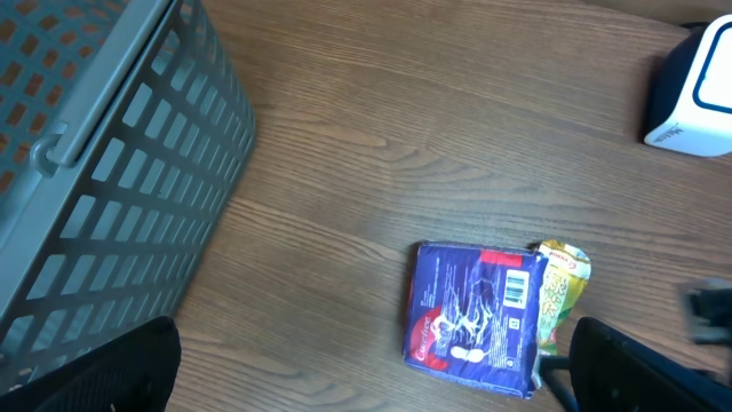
<question>Depth check: which is nearer the camera, pixel (458, 287) or pixel (343, 335)?</question>
<answer>pixel (458, 287)</answer>
<question>Tell me how far into the scene pixel (495, 286) sits, measured from the camera. Measure in inches.</question>
<answer>13.5</answer>
<question>I wonder if pixel (577, 250) is further away from the camera than pixel (64, 323). Yes or no?</question>
<answer>Yes.</answer>
<question>What is the distance between pixel (577, 250) and pixel (495, 286), measured point to point? Measure in inches.</question>
<answer>4.7</answer>
<question>Pixel (20, 181) vs pixel (159, 140): is the first one farther from the camera? Yes or no?</question>
<answer>Yes.</answer>
<question>From pixel (343, 335), how far is pixel (64, 323)? Measure in inches.</question>
<answer>10.2</answer>
